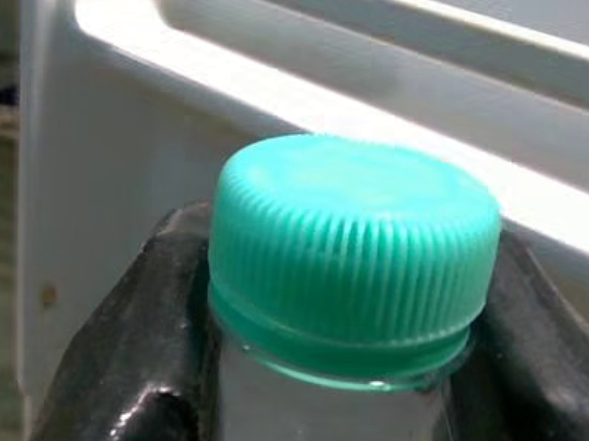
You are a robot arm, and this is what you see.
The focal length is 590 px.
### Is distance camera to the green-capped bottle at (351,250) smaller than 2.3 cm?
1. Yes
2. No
2.

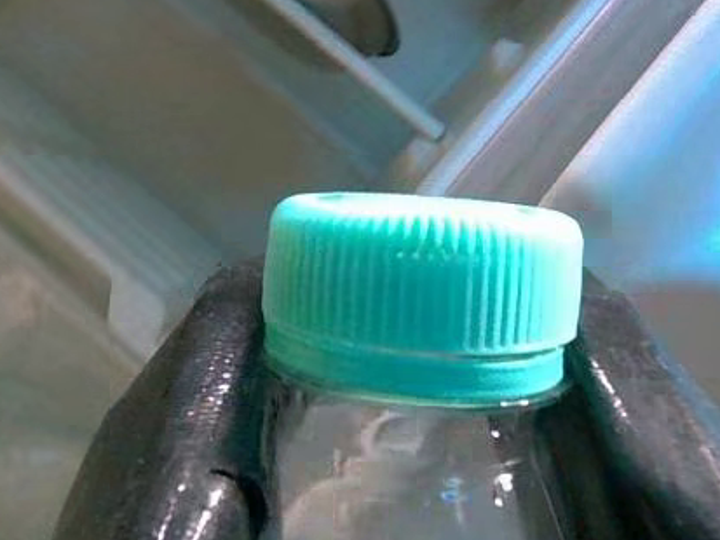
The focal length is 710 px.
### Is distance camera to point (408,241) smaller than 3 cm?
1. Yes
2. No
2.

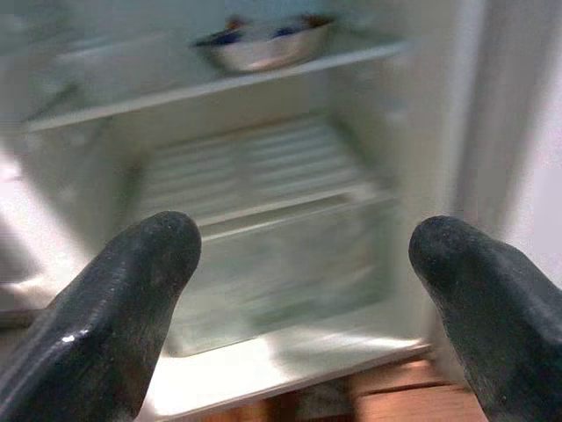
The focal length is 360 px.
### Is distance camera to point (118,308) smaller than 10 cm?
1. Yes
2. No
1.

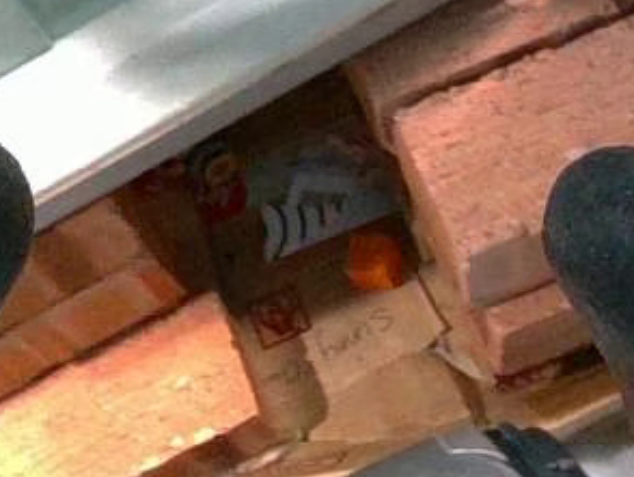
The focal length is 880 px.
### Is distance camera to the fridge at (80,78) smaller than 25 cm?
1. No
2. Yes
1.

